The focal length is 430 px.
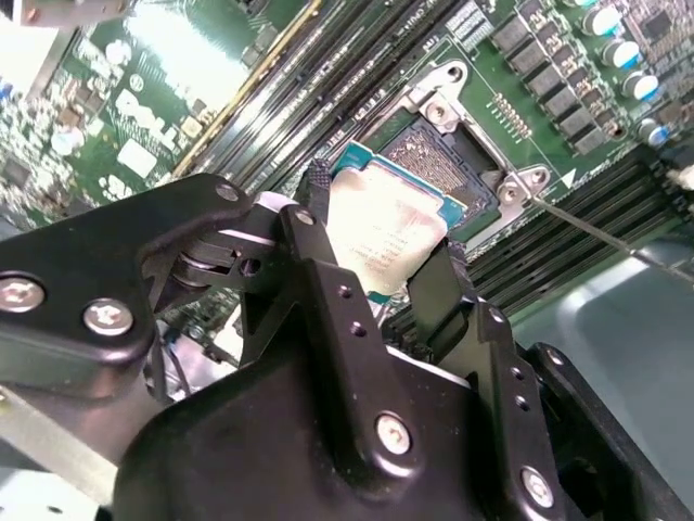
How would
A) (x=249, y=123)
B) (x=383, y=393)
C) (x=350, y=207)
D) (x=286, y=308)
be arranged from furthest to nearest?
(x=249, y=123), (x=350, y=207), (x=286, y=308), (x=383, y=393)

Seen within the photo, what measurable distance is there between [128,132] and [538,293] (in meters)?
0.198

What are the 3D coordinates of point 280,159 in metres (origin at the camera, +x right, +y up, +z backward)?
(-0.026, 0.040, -0.175)

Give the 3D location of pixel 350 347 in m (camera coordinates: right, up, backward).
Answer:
(0.001, -0.015, -0.073)

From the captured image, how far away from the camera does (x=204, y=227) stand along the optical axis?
92 millimetres

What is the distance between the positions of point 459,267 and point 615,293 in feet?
0.341

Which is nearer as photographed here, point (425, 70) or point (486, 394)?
point (486, 394)

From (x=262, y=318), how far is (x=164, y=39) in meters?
0.115

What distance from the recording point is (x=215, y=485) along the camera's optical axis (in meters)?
0.051

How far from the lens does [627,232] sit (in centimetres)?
18.5

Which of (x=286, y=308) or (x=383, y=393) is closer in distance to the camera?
(x=383, y=393)

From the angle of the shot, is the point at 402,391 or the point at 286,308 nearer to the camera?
the point at 402,391

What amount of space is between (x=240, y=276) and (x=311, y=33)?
9.5 cm

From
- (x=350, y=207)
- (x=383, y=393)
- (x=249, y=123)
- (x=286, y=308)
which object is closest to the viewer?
(x=383, y=393)

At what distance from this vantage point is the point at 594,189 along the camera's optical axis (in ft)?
0.572

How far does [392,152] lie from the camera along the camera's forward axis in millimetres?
170

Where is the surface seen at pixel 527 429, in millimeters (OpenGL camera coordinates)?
(33, -31, -78)

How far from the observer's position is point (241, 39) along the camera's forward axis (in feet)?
0.504

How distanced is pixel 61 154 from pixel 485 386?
18.9cm

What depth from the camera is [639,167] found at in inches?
6.57

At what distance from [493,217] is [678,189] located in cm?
6.8

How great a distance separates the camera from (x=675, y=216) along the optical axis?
0.180 m

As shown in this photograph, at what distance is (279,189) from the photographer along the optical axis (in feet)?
0.601
